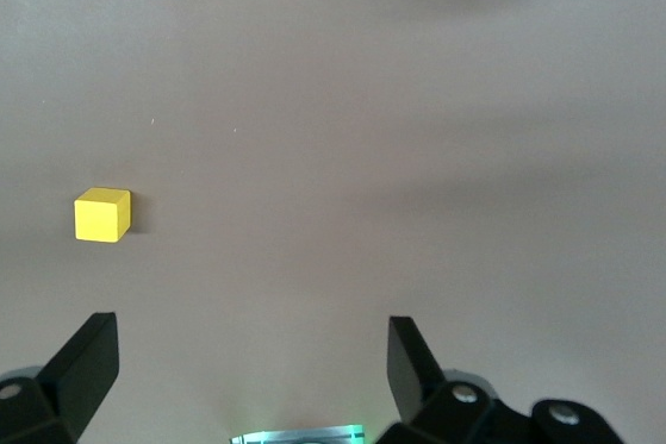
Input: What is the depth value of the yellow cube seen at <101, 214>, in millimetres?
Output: 525 millimetres
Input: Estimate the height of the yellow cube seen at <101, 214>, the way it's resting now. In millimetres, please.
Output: 51 millimetres
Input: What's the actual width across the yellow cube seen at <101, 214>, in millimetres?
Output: 61 millimetres
